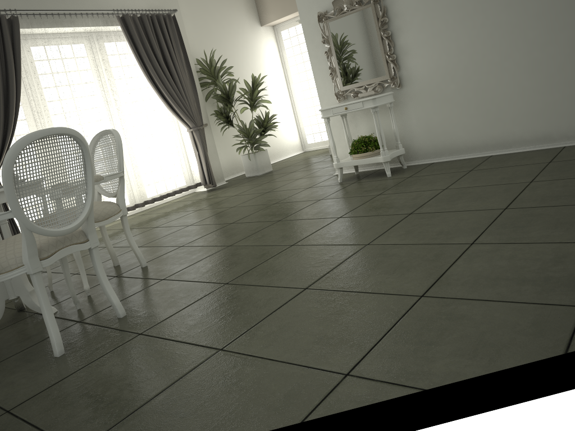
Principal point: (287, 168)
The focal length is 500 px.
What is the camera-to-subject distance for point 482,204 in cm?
315

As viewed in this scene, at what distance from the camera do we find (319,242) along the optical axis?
3194mm

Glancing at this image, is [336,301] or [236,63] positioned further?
[236,63]

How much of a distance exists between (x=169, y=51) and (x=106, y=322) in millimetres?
4982

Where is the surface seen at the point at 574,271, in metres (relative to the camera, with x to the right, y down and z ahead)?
(1.11, 0.40, 1.93)

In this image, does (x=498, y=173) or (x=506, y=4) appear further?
(x=506, y=4)

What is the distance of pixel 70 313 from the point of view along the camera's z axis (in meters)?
2.99

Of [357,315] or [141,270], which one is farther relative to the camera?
[141,270]

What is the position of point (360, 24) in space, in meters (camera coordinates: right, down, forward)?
(0.76, -1.50, 5.18)

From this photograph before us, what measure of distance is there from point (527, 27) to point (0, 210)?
14.1 ft

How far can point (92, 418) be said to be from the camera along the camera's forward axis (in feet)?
5.63

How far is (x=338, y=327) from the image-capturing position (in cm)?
195

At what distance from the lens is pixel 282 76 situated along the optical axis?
31.4ft

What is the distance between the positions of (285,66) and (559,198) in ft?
23.7

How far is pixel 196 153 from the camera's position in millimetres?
7127

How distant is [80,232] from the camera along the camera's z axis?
8.52 ft

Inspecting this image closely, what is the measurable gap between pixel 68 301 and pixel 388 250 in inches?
82.8

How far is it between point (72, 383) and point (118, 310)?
0.66 metres

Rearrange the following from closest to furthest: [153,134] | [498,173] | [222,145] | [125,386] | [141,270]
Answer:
[125,386], [141,270], [498,173], [153,134], [222,145]

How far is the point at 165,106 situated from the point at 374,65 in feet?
10.4

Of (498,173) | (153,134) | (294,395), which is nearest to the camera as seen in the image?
(294,395)

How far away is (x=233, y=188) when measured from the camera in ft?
22.7

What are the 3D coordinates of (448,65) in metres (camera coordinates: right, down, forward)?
(1.55, -1.00, 4.78)
